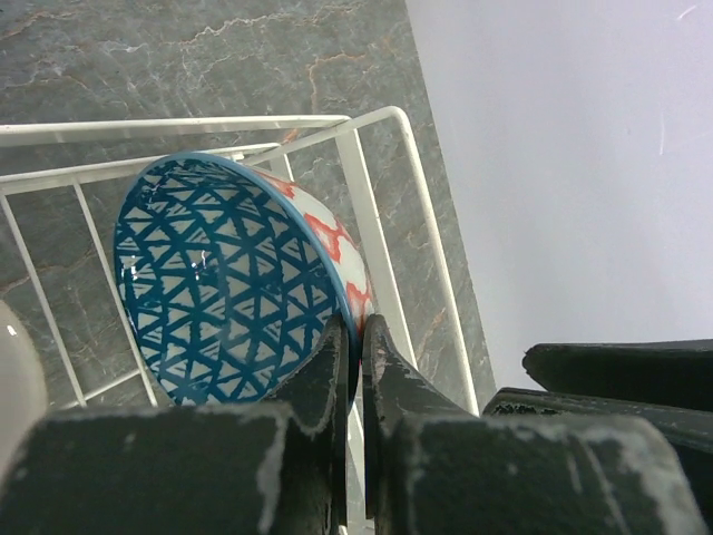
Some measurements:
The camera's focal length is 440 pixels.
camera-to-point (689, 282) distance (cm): 46.9
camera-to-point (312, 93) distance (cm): 35.9
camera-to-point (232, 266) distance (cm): 18.8
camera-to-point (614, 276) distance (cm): 50.8
